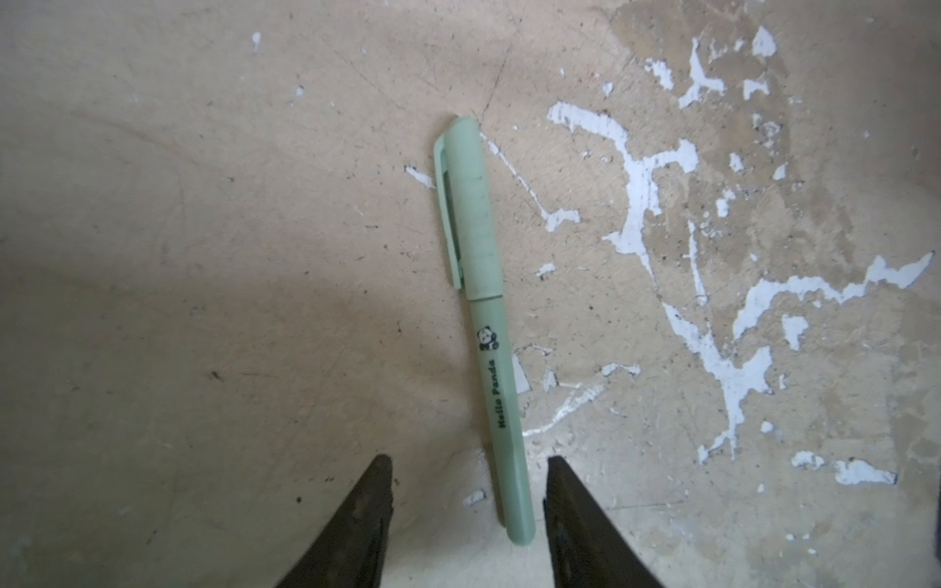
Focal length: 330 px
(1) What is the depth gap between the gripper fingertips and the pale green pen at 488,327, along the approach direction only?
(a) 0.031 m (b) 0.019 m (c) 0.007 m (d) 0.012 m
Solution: (a) 0.031 m
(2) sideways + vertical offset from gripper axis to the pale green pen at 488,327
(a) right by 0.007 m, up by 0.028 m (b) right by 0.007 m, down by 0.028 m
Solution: (a) right by 0.007 m, up by 0.028 m
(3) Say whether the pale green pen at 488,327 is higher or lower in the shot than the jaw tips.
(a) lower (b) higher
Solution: (b) higher
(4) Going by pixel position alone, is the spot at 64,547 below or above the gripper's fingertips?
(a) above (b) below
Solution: (b) below
